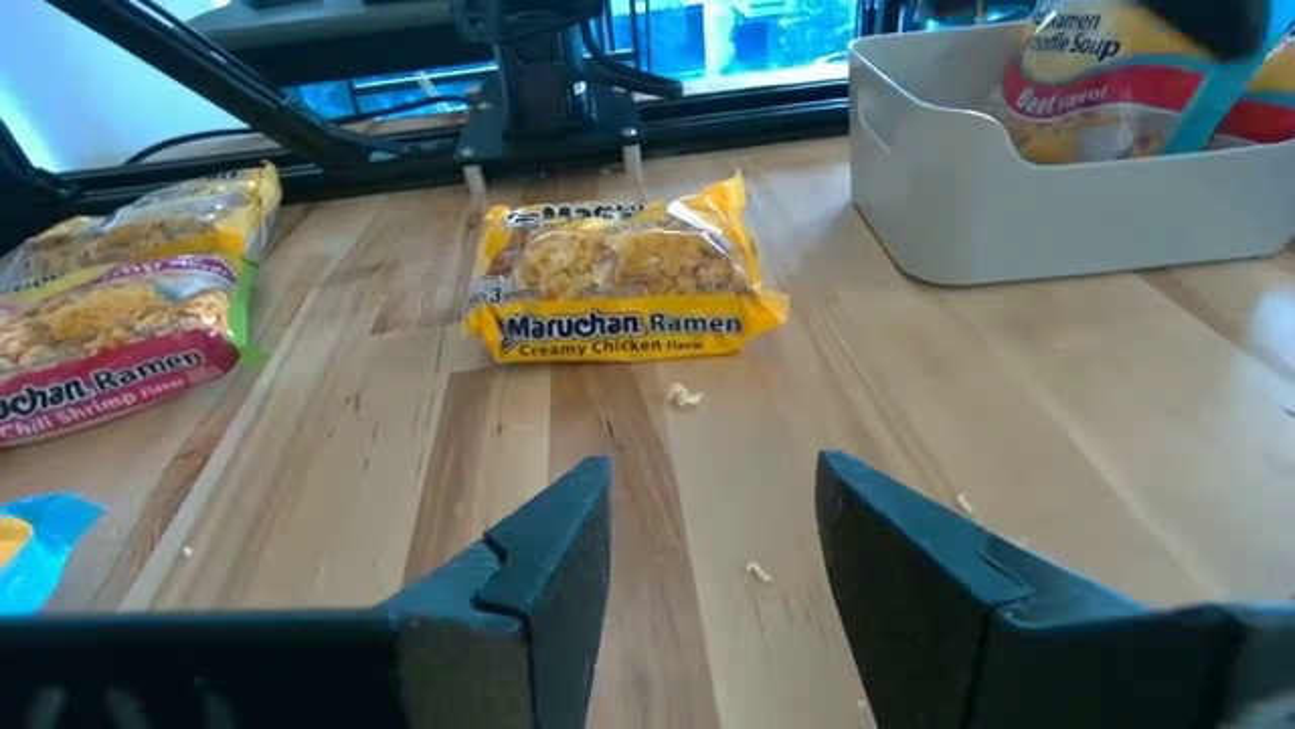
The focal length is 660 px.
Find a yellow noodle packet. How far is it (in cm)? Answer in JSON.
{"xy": [614, 282], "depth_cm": 26.0}
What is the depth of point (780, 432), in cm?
23.6
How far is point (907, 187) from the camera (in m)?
0.303
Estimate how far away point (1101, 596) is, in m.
0.061
